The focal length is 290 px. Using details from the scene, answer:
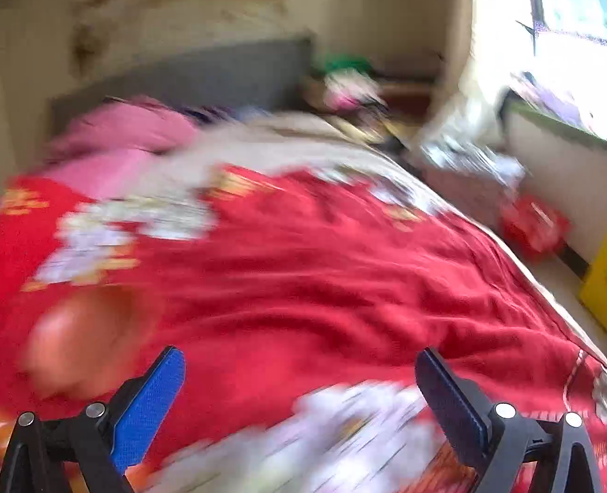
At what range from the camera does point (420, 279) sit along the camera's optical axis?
0.840 feet

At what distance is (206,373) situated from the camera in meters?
0.185

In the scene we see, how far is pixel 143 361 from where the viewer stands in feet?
0.652

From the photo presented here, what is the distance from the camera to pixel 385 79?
1.484 meters

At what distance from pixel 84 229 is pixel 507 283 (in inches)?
26.96

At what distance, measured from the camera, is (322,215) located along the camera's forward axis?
1.325ft

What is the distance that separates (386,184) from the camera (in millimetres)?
456

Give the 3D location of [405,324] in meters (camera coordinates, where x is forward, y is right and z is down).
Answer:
(0.222, 0.086, 0.064)

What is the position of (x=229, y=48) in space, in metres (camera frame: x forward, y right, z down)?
(1.605, -0.506, -1.410)

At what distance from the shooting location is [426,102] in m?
1.447

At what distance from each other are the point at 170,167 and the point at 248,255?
2.264 feet

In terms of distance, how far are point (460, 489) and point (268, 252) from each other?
0.276 m

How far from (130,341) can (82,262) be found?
224mm

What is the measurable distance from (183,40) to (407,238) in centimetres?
221.8

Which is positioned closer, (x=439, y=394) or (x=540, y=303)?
(x=439, y=394)

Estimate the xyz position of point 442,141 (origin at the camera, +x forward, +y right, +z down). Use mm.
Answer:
(1352, 753, -585)

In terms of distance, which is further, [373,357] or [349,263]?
[349,263]

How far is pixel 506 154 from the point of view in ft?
4.286

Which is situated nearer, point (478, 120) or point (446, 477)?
point (446, 477)

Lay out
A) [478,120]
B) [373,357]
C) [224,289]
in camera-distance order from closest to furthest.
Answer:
[373,357], [224,289], [478,120]

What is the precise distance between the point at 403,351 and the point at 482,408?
0.154m

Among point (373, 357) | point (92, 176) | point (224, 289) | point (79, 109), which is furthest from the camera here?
point (79, 109)

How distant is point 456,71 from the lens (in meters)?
1.206
